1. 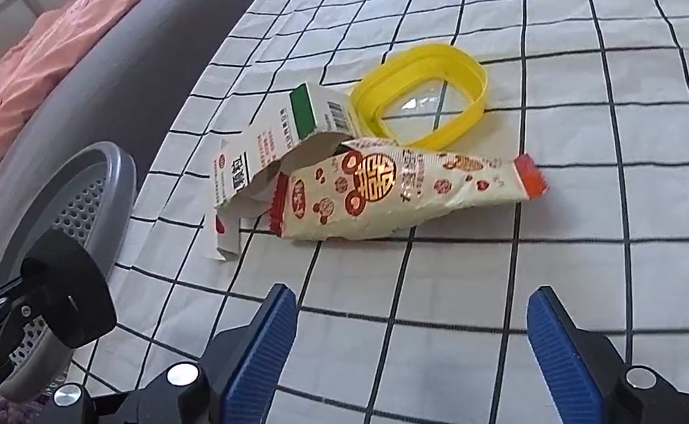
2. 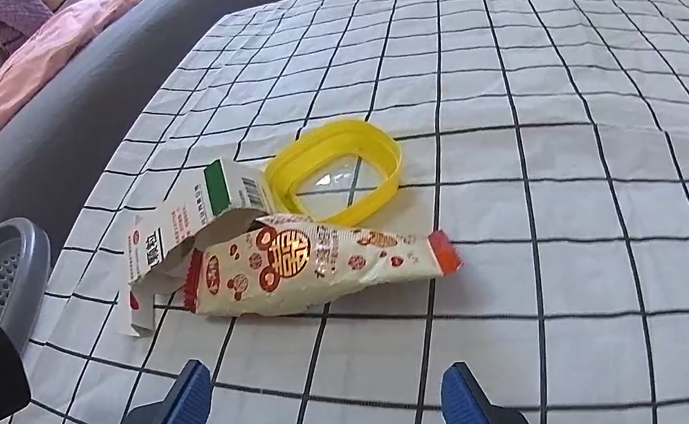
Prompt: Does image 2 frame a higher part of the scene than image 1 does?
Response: yes

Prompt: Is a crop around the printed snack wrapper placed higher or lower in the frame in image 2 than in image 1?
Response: lower

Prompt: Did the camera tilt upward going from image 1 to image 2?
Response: yes

